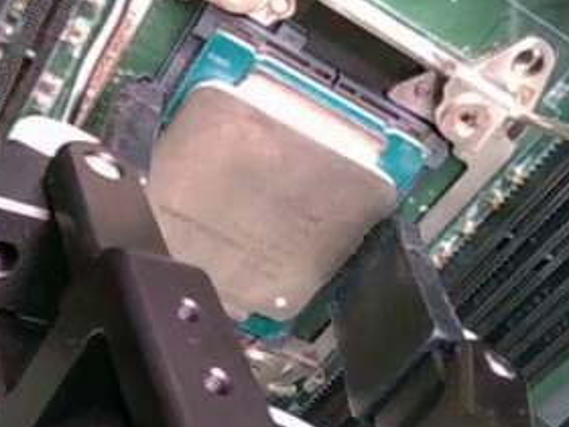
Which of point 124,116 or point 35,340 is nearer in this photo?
point 35,340

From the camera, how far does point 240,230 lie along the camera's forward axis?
0.494 feet

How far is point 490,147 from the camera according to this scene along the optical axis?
153mm

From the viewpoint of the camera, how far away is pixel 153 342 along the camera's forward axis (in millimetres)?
76

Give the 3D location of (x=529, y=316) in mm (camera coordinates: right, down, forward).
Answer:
(51, 22, 175)

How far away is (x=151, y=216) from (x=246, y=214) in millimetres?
46

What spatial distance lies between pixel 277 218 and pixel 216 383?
0.07 meters

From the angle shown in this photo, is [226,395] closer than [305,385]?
Yes

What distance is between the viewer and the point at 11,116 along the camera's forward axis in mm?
141

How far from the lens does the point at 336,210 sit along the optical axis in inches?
5.92

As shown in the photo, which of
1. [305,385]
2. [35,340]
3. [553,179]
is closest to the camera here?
[35,340]

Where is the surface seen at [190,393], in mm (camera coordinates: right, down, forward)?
(-9, 16, 72)

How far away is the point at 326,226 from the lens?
15.2 centimetres

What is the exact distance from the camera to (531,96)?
14.8 centimetres

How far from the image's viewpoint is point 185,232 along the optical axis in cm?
15.0

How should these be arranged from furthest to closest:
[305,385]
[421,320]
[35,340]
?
[305,385] → [421,320] → [35,340]

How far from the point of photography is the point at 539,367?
183 millimetres

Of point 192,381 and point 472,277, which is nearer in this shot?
point 192,381

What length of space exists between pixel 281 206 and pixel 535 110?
0.05 metres

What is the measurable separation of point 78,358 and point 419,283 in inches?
2.57

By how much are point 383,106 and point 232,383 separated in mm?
79

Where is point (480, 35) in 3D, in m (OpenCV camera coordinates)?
(0.033, -0.030, 0.142)
